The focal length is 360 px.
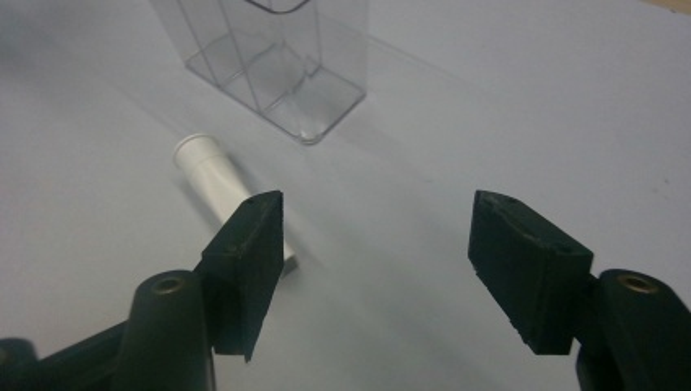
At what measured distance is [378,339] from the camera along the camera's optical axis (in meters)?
0.158

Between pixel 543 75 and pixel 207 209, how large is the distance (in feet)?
0.753

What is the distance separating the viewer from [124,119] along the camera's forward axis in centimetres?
23.3

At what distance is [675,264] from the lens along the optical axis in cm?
16.9

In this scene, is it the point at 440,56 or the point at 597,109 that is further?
the point at 440,56

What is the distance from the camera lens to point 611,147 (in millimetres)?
204

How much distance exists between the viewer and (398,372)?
0.497 feet

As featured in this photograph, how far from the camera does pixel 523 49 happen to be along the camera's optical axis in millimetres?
249

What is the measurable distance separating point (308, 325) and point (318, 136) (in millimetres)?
110

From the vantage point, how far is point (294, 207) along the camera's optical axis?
19.3 centimetres

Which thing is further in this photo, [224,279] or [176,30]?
[176,30]

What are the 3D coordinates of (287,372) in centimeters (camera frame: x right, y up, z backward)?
(-2.5, -7.7, -15.3)

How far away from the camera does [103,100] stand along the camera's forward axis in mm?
243

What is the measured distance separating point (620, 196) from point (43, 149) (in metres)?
0.342

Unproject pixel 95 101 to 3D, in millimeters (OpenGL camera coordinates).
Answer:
(-172, 64, -242)

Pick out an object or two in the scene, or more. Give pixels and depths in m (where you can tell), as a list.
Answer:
- white table cover [522, 105]: 0.223 m
- clear divided container [281, 80]
- white tube [214, 184]: 0.177 m

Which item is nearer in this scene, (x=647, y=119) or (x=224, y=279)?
(x=224, y=279)

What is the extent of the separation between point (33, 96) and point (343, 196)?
0.769 feet
